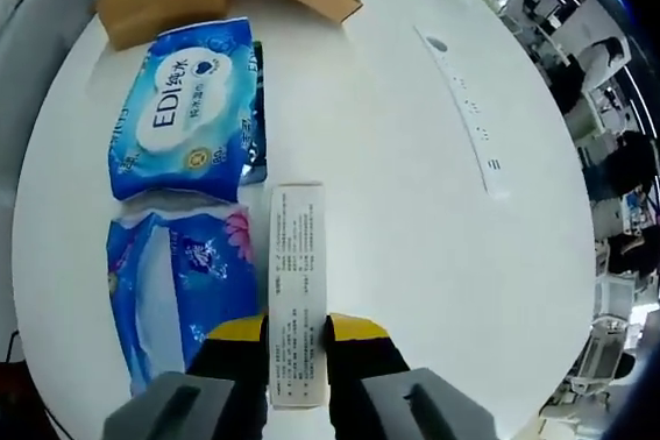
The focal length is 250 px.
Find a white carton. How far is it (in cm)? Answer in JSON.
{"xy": [298, 370], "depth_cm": 9.3}
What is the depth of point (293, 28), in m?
0.238
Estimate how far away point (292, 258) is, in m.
0.128
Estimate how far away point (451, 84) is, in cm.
25.3
